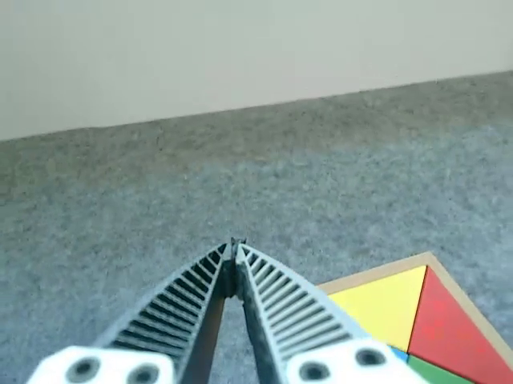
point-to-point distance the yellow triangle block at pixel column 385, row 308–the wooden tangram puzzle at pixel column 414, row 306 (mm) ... 18
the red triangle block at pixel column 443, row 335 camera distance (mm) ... 221
